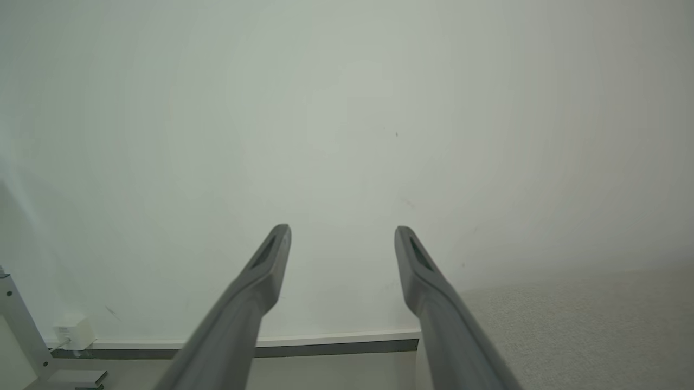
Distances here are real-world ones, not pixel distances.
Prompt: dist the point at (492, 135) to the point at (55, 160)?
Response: 42.4 inches

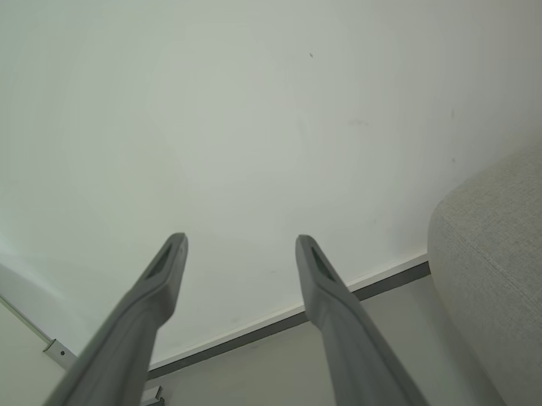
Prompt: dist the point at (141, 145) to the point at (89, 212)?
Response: 10.2 inches

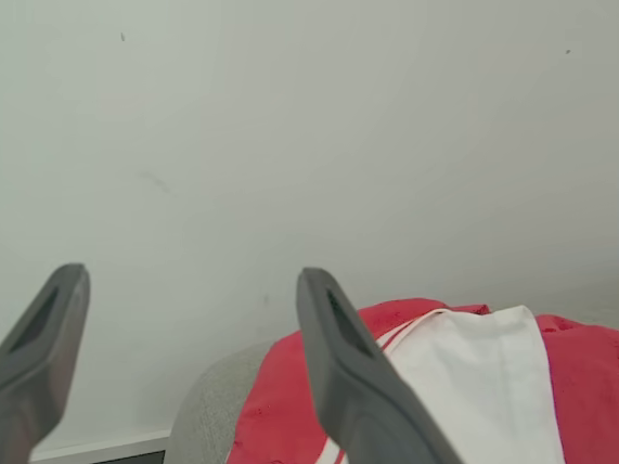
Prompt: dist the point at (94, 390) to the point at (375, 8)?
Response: 22.9 inches

